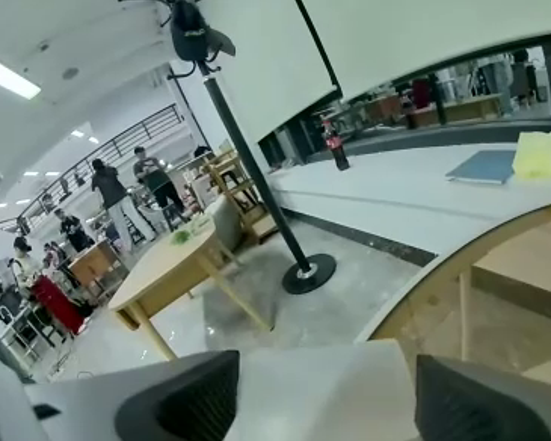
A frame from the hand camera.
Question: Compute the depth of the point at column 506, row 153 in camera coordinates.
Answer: It's roughly 39.7 cm from the lens.

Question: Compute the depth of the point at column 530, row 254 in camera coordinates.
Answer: It's roughly 15.8 cm from the lens.

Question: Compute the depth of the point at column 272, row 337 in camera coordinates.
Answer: It's roughly 85.1 cm from the lens.

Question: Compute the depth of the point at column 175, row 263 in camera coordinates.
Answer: It's roughly 70.3 cm from the lens.

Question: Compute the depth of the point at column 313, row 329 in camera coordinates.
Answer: It's roughly 76.9 cm from the lens.

